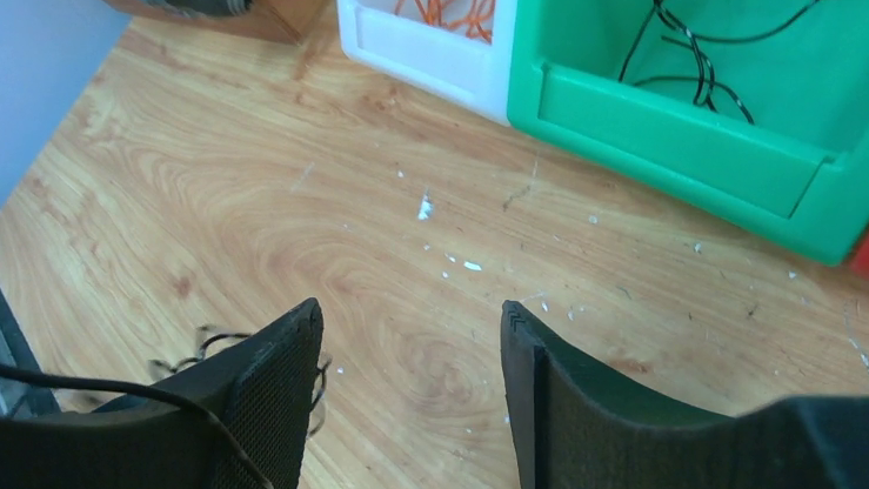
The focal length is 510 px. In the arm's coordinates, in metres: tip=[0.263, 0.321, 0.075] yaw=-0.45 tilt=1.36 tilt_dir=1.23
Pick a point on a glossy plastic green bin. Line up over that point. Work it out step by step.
Glossy plastic green bin: pixel (795, 175)
Going straight down, the gripper lands at: (494, 364)
Error right in the picture ≈ 0.106 m
Error up in the picture ≈ 0.030 m
Picture right, in the arm's axes = (cos(yaw), sin(yaw)) = (cos(-0.45), sin(-0.45)) = (0.900, -0.435)
Picture up, in the arm's axes = (-sin(yaw), cos(yaw)) = (0.435, 0.900)
Move = error right * picture right + error up * picture up = 0.106 * (0.900, -0.435) + 0.030 * (0.435, 0.900) = (0.108, -0.019) m
New position = tip + move = (0.263, 0.321) + (0.108, -0.019) = (0.371, 0.302) m
Length of the move = sqrt(0.108^2 + (-0.019)^2) = 0.110 m
Lined up to begin with (within 0.02 m)? 0.110 >= 0.02, so no
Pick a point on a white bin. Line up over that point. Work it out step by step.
White bin: pixel (453, 65)
Going straight down, the gripper lands at: (494, 364)
Error right in the picture ≈ 0.006 m (measured parallel to the ground, though from here the point appears left of the landing spot)
Error up in the picture ≈ 0.119 m
Picture right, in the arm's axes = (cos(yaw), sin(yaw)) = (cos(-0.45), sin(-0.45)) = (0.900, -0.435)
Picture up, in the arm's axes = (-sin(yaw), cos(yaw)) = (0.435, 0.900)
Move = error right * picture right + error up * picture up = 0.006 * (0.900, -0.435) + 0.119 * (0.435, 0.900) = (0.057, 0.104) m
New position = tip + move = (0.263, 0.321) + (0.057, 0.104) = (0.320, 0.425) m
Length of the move = sqrt(0.057^2 + 0.104^2) = 0.119 m
Lined up to begin with (within 0.02 m)? 0.119 >= 0.02, so no
